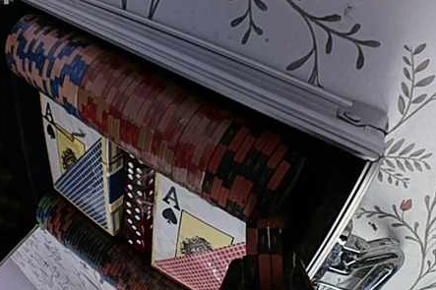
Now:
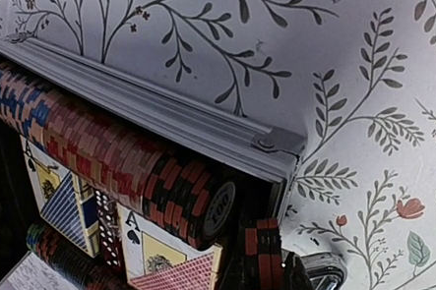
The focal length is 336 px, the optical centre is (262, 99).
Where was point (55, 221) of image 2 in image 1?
[72, 194]
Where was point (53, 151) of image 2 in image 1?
[89, 115]
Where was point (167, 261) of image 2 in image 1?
[208, 244]
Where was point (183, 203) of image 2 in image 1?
[255, 177]
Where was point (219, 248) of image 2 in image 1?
hidden
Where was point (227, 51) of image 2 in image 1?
[310, 13]
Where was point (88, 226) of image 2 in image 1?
[112, 201]
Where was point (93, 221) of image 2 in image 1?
[118, 196]
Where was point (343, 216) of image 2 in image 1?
[409, 200]
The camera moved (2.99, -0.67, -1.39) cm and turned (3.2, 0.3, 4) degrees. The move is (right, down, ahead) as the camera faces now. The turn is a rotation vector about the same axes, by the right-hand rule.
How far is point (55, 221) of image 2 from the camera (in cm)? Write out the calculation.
Match in image 1: (72, 194)
Lens distortion: too large to triangulate
Depth by eye: about 21.1 cm
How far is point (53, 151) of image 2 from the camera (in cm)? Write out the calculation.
Match in image 1: (89, 115)
Lens distortion: too large to triangulate
Depth by eye: about 14.2 cm
